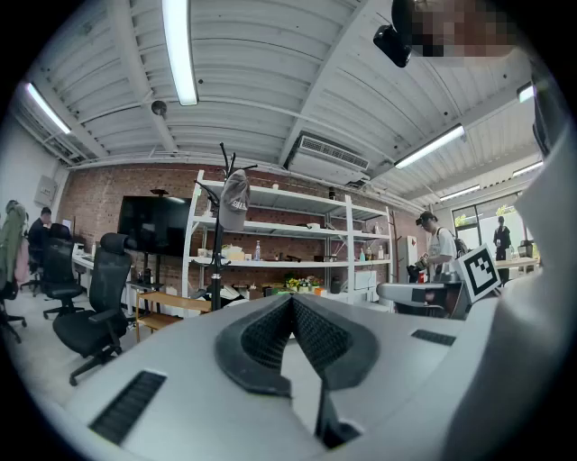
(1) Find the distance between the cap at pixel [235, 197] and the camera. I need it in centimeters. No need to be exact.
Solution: 56cm
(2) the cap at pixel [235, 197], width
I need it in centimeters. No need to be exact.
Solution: 13cm
